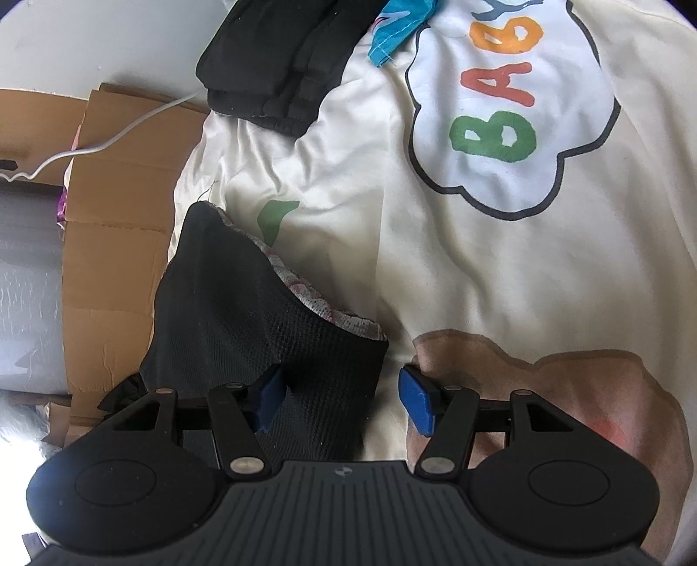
<question>Estimate how far from the lens point <190, 413> is. Report lengths in centimeters.</question>
<answer>8.0</answer>
<question>Taking depth into account, what's the distance between point <296, 352> and point <190, 413> in centimeters?</question>
<answer>5.9</answer>
<question>What's the as-the-crow-flies distance from point <175, 166> to point <481, 277> in centimeters?</question>
<answer>51.3</answer>
<question>What's the range from the camera to point <246, 332> in centimeters?</question>
<answer>15.9</answer>
<question>How much is the distance from point <417, 124> to point <518, 412> in centimeters?</question>
<answer>15.2</answer>
<question>Say whether point <481, 277> sits closer to the lens than point <518, 412> does. Reply YES or NO.</question>
<answer>NO</answer>
<question>Estimate the distance from the camera to point <296, 352>. Report lengths in centimeters.</question>
<answer>13.3</answer>
<question>Range to point <417, 124> in centimeters?</question>
<answer>16.0</answer>
